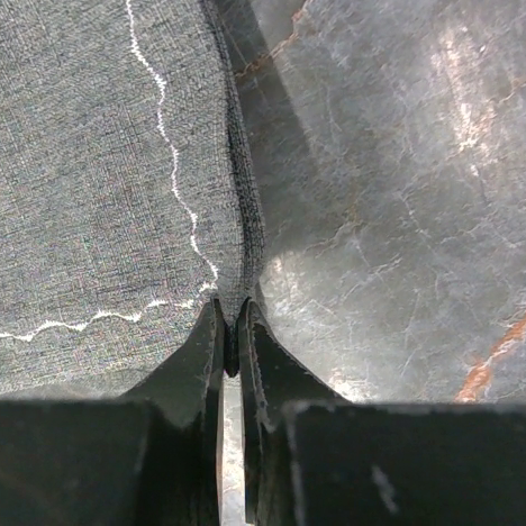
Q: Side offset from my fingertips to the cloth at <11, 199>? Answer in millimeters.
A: The side-to-side move that centers the gripper on the cloth at <11, 199> is 75 mm to the left.
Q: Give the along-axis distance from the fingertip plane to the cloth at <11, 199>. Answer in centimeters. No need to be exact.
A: The gripper's remaining advance to be level with the cloth at <11, 199> is 4 cm.
